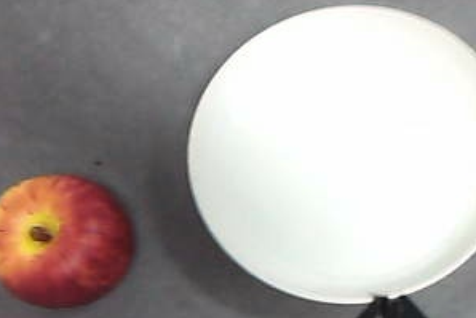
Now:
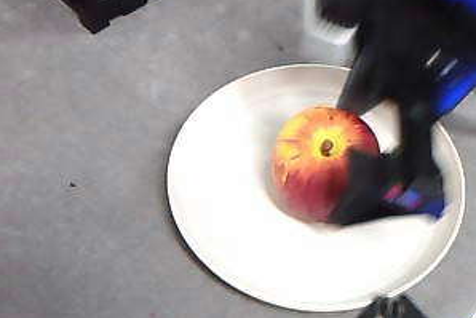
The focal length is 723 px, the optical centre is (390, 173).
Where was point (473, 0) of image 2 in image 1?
moved
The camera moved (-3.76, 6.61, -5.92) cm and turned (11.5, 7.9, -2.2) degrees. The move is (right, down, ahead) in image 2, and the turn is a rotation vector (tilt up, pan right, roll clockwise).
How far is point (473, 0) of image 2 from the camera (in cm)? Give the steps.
In image 1: it moved, so can't triangulate
Depth by eye ~ 34.8 cm
